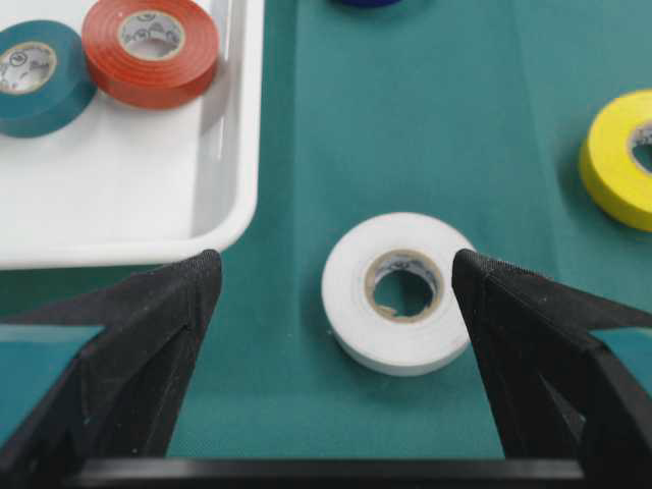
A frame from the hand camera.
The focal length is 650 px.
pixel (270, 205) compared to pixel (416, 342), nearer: pixel (416, 342)
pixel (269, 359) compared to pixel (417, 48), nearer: pixel (269, 359)
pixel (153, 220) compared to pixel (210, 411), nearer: pixel (210, 411)
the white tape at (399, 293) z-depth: 0.317 m
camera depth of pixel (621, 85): 0.361 m
